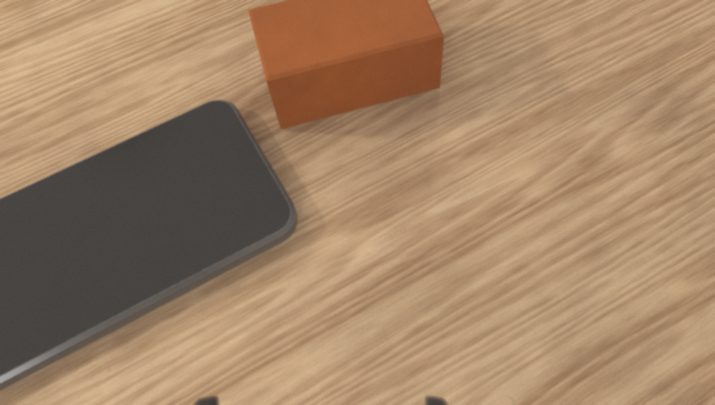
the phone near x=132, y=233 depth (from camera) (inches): 9.3
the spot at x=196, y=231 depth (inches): 9.2
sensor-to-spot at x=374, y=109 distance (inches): 10.5
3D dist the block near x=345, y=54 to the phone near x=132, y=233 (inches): 4.2
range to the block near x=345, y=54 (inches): 9.4
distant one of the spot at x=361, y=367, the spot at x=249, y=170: spot at x=249, y=170
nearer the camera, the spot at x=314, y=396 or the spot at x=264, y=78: spot at x=314, y=396
